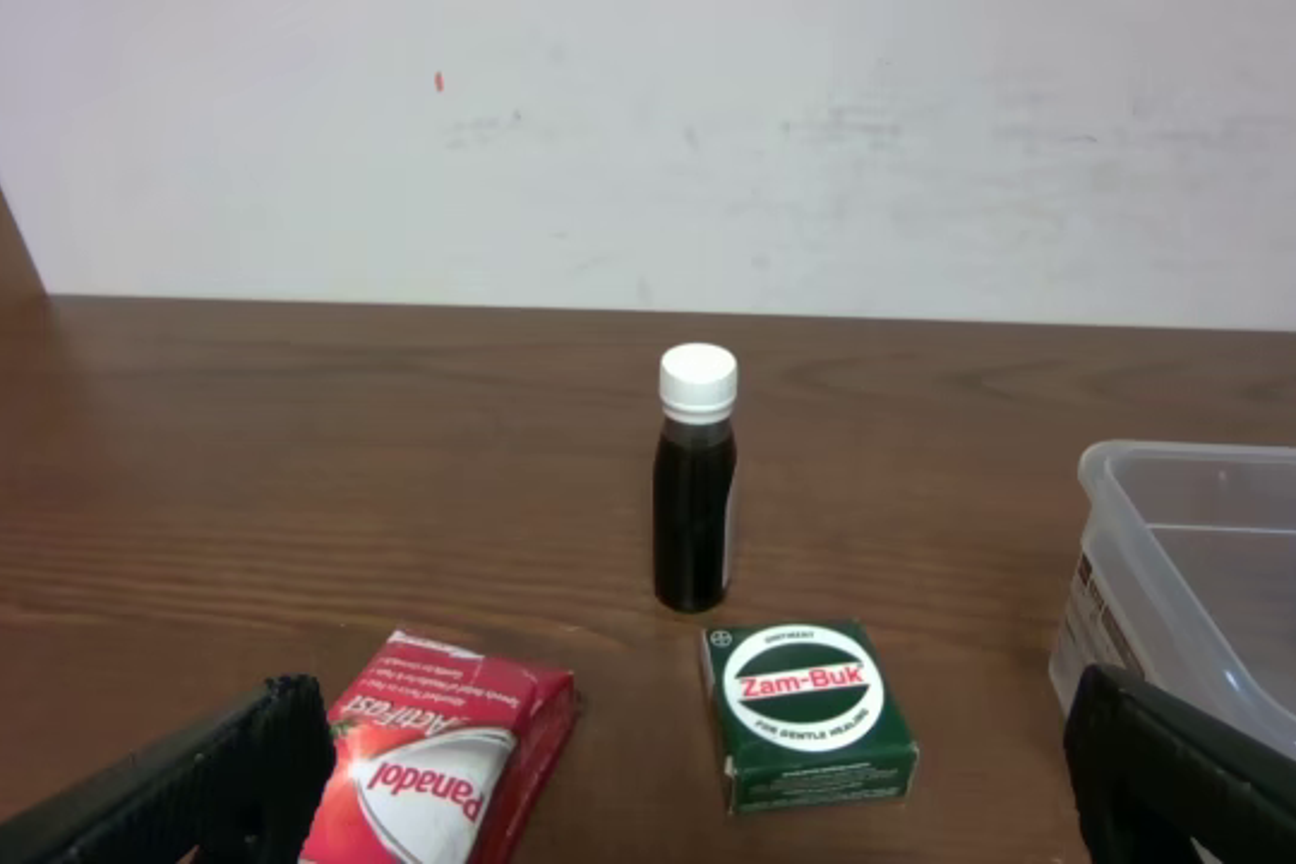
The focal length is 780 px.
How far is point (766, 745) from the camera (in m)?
0.258
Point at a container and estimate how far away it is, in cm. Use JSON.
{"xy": [1258, 548], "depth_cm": 28.4}
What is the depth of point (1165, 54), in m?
0.501
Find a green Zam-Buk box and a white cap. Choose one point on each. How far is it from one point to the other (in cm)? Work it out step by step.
Green Zam-Buk box: pixel (814, 740), depth ≈ 25.8 cm
White cap: pixel (699, 370), depth ≈ 29.0 cm
Offset across the image ≈ 13.1 cm
Depth offset = 29.0 − 25.8 = 3.2 cm
Total distance = √(offset across the image² + depth offset²) = √(13.1² + 3.2²) = 13.5 cm
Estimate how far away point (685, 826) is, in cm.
25.9
